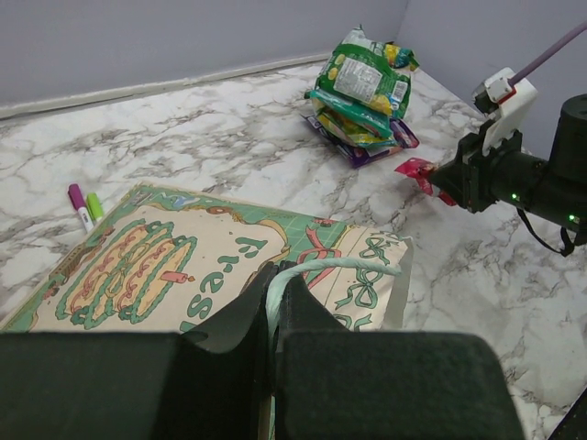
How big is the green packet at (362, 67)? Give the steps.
Real size ~ 12.5 cm
Opposite edges: (332, 55), (410, 86)
Apparent size = sqrt((410 - 332)**2 + (86 - 55)**2) = 84 px
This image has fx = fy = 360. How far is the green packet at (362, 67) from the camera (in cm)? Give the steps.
Distance from the camera = focal length * real size / apparent size = 360 * 12.5 / 84 = 53.6 cm
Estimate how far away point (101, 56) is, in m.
0.56
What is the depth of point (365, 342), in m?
0.03
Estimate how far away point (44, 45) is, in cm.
50.2
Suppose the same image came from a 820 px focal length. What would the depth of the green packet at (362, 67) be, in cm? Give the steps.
Distance from the camera = focal length * real size / apparent size = 820 * 12.5 / 84 = 122.0 cm
